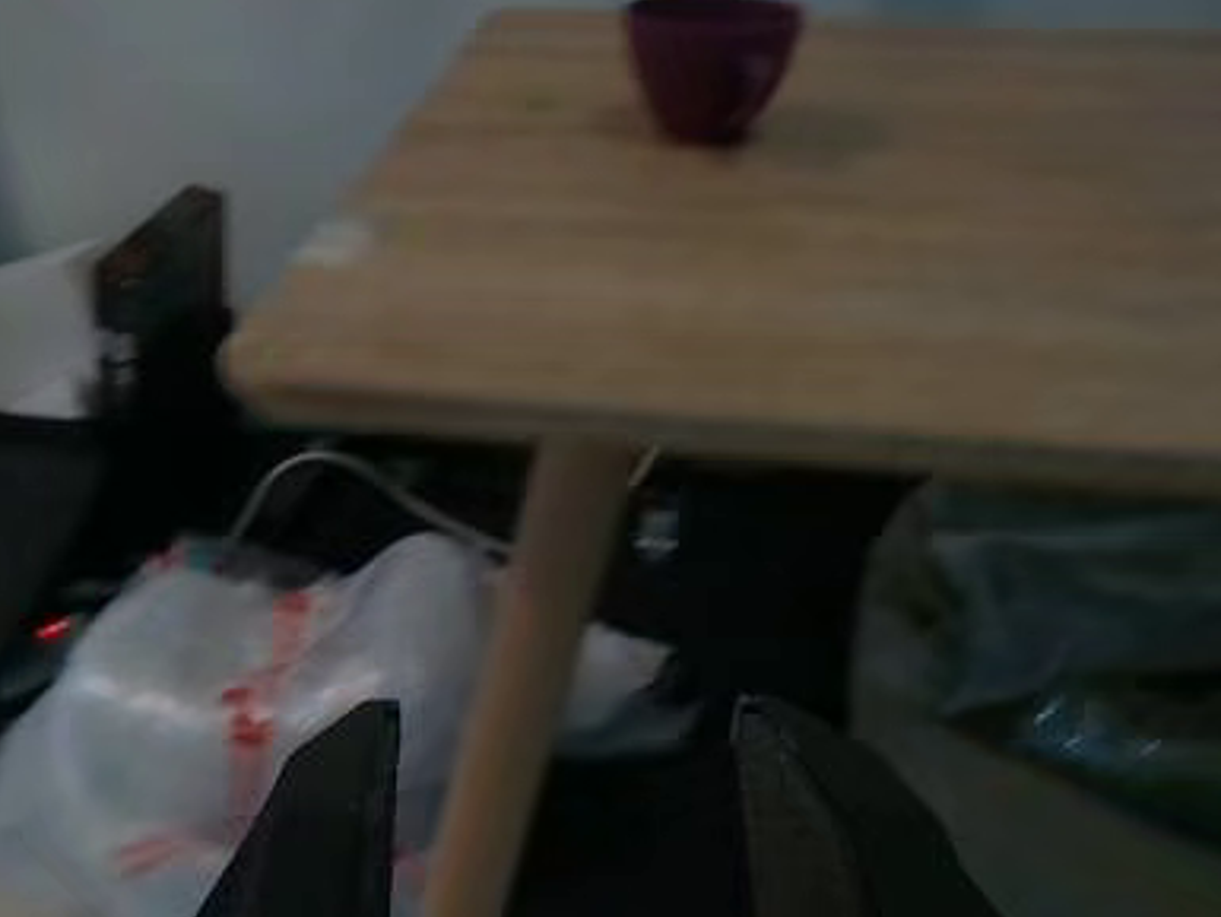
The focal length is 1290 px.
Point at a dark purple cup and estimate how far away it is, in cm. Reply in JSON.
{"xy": [718, 77], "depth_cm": 63.6}
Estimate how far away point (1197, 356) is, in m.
0.462
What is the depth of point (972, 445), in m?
0.429
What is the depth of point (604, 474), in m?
0.574
